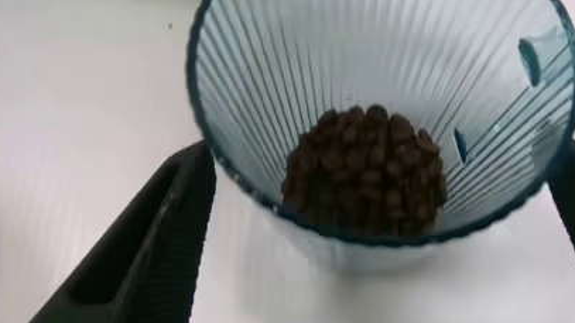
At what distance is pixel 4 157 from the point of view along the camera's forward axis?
0.217m

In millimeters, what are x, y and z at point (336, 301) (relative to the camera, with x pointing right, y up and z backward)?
(20, -56, -181)

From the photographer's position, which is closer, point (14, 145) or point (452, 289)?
point (452, 289)

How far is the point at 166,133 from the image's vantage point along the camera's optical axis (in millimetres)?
213

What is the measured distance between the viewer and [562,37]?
0.094 m

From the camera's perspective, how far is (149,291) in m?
0.083

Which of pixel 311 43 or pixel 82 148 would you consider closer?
pixel 311 43

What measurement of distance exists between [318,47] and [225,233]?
0.309ft

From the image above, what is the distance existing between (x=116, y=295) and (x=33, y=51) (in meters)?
0.196

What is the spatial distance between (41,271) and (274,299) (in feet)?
0.315

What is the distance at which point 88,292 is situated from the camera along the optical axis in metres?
0.080

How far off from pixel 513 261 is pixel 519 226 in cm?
1.6

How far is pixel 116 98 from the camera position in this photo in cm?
22.2

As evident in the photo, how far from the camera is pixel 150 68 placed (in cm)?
22.6

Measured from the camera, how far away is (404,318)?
176 mm

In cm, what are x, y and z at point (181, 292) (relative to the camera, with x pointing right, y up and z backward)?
(-2.1, -2.7, -9.7)

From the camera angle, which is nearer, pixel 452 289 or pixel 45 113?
pixel 452 289

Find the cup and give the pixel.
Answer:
[382, 88]

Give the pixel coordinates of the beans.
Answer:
[365, 171]
